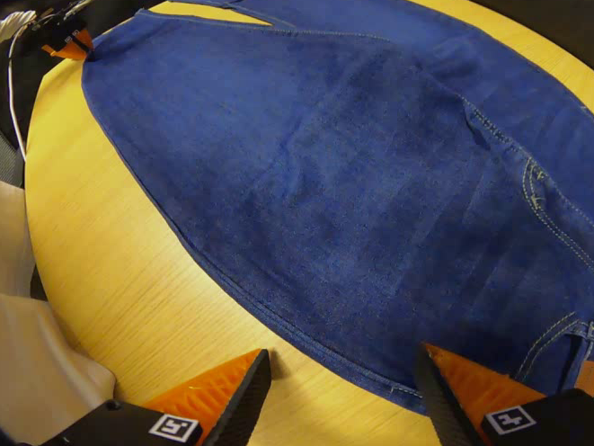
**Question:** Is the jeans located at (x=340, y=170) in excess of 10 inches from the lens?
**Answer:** Nope.

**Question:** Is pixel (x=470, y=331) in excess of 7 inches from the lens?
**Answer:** Nope.

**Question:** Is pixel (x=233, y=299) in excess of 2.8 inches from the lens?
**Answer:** Yep.

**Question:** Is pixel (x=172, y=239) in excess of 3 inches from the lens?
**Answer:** Yep.

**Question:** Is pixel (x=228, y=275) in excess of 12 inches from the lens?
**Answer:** Nope.

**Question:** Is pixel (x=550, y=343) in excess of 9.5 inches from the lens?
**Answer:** Nope.

